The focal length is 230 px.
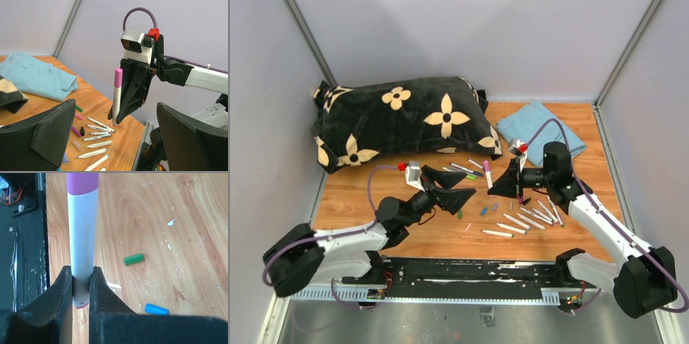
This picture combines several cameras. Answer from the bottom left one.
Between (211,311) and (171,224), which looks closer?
(211,311)

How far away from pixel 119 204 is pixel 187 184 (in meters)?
0.122

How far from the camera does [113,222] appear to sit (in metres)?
0.408

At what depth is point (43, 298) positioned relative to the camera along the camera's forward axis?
0.301 feet

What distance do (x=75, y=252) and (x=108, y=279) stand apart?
26.3 cm

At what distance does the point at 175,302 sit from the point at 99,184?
0.877 feet

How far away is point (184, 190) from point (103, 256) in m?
0.177

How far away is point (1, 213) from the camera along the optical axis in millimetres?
503

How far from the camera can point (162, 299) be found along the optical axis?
337mm

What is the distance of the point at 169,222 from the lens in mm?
378

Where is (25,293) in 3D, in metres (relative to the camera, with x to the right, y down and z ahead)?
(-0.159, 0.064, 0.407)

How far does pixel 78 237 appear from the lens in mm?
103

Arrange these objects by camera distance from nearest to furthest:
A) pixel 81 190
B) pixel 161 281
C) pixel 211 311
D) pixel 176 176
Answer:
pixel 81 190, pixel 211 311, pixel 161 281, pixel 176 176

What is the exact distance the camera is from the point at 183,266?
13.60 inches

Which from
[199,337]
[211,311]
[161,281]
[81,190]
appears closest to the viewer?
[199,337]

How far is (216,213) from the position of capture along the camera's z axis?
36.0cm

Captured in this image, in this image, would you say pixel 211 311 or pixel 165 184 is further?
pixel 165 184

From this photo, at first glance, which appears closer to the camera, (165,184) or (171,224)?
(171,224)

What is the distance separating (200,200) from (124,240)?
138mm

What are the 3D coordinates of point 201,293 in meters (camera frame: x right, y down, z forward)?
(0.118, 0.047, 0.325)

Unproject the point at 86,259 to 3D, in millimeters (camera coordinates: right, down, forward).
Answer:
(-14, 0, 116)

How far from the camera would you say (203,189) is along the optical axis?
0.381m

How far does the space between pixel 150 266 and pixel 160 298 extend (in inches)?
1.97
